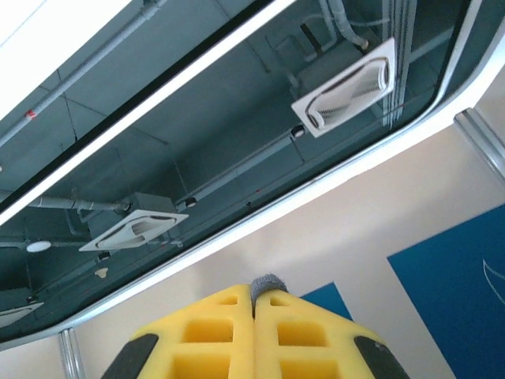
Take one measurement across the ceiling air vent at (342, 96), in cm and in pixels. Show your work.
Actual size ≈ 95.0 cm
Endpoints: (303, 123), (394, 62)
Size in pixels = √((394 − 303)² + (123 − 62)²) = 110 px
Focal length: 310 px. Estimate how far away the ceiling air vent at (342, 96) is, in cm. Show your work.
Distance = focal length × actual size ÷ size in pixels = 310 × 95.0 ÷ 110 = 267.7 cm
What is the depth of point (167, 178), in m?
3.55
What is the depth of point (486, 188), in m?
0.59
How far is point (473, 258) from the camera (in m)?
0.59
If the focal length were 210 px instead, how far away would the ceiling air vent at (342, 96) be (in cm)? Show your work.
Distance = focal length × actual size ÷ size in pixels = 210 × 95.0 ÷ 110 = 181.4 cm
